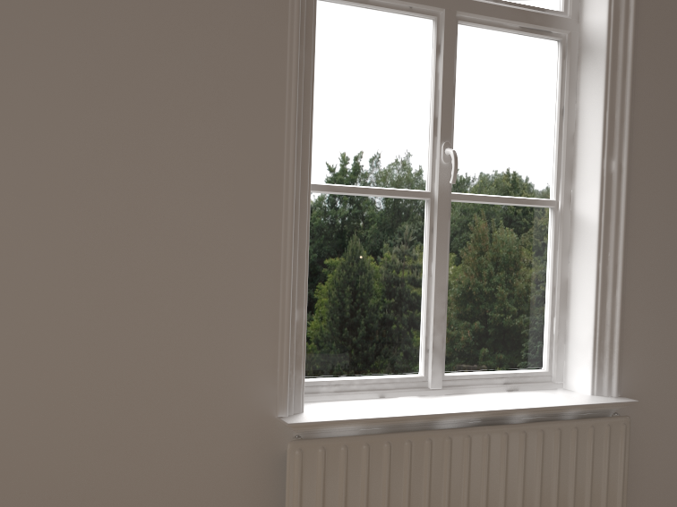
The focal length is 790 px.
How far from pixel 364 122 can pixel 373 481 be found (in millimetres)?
1098

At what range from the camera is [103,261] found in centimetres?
200

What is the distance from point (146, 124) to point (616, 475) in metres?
1.86

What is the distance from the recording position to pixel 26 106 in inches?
75.5

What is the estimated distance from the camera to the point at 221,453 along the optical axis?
213cm

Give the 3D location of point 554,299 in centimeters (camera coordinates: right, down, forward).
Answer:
(77, 17, 282)

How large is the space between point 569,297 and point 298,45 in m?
1.33

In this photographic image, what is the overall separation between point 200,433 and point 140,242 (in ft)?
1.74

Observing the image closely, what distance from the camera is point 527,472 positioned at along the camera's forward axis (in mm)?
2460

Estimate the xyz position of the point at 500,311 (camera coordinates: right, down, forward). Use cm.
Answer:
(56, 20, 275)

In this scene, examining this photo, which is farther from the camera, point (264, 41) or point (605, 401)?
point (605, 401)

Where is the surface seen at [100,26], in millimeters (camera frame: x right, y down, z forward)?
(-590, -563, 1985)

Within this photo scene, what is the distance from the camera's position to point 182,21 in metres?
2.07

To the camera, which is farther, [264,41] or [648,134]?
[648,134]

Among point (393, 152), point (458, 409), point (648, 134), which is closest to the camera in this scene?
point (458, 409)

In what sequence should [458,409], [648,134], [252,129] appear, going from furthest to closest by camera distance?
1. [648,134]
2. [458,409]
3. [252,129]

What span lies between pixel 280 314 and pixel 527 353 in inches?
41.3

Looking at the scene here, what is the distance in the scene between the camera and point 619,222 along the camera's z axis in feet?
8.85

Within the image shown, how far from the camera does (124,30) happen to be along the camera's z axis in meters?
2.01

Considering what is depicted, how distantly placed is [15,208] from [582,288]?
6.05ft

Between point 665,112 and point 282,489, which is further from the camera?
point 665,112

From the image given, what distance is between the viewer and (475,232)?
270cm

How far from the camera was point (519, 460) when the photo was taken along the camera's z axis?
2445 millimetres
